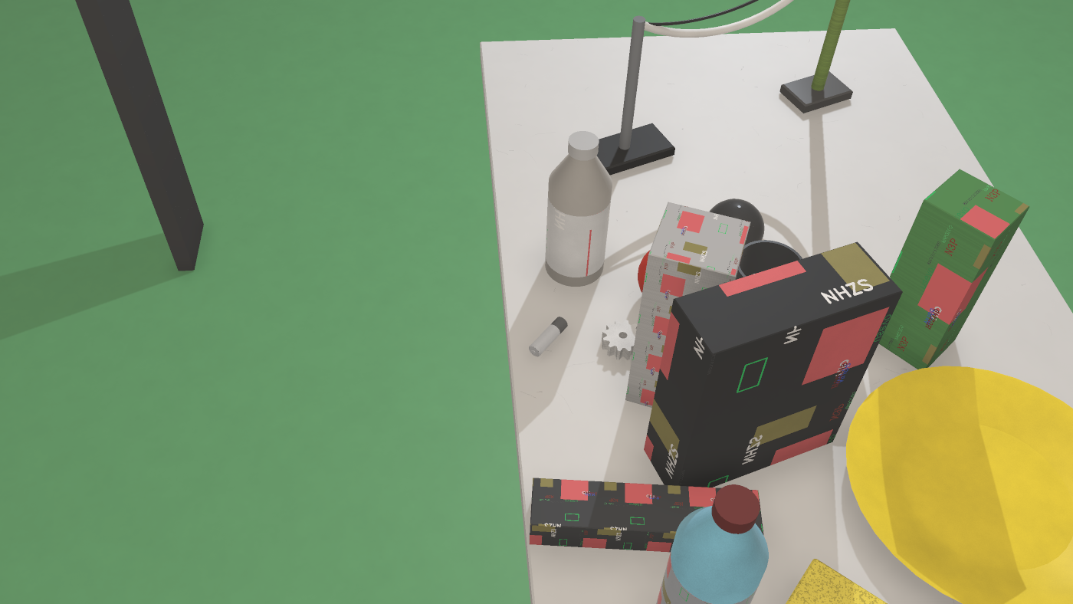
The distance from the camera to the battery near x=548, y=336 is 96.5 cm.
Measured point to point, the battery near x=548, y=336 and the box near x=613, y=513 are 22.2 cm apart.
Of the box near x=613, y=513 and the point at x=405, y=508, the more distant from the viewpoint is the point at x=405, y=508.
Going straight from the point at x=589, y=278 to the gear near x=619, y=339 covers 9.4 cm.
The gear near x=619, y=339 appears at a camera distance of 96.3 cm.
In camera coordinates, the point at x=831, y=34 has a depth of 119.5 cm.
